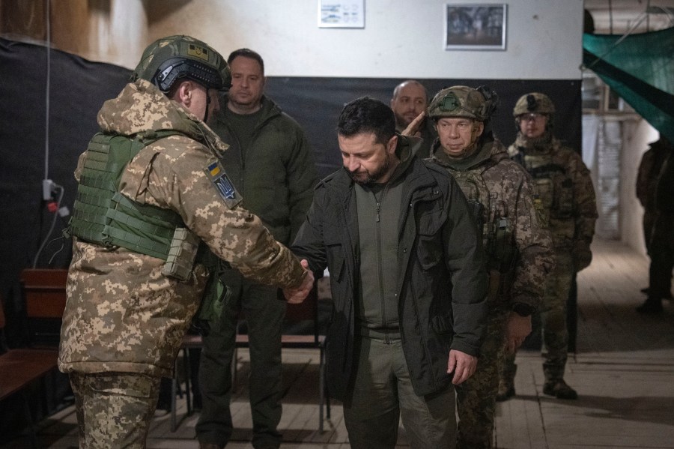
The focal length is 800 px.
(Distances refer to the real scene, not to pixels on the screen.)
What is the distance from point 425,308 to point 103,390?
1119 millimetres

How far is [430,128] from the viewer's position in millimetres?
4898

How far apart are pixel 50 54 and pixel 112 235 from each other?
8.37 feet

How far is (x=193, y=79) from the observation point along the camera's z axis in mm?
2746

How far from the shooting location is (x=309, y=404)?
521 cm

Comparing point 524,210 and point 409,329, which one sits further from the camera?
point 524,210

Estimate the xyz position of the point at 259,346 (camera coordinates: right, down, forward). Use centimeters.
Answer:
(-42, 66, 429)

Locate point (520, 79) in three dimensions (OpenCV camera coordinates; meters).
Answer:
(1.47, -1.17, 6.41)

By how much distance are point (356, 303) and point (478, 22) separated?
13.6ft

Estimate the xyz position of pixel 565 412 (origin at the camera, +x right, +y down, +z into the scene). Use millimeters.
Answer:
(1441, 1184, 5020)

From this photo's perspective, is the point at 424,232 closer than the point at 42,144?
Yes

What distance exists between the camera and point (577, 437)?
455 centimetres

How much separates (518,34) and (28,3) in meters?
3.73

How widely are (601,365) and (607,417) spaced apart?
4.23ft

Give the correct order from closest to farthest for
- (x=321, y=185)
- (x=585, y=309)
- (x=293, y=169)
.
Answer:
(x=321, y=185) < (x=293, y=169) < (x=585, y=309)

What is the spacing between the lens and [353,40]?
6535mm

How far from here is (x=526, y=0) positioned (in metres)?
6.36

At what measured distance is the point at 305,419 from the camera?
489cm

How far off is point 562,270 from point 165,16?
12.4 ft

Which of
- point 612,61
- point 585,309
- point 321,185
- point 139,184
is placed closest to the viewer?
point 139,184

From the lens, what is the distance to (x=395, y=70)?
6520 millimetres

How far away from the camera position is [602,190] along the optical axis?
48.6 feet

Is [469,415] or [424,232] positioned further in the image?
[469,415]
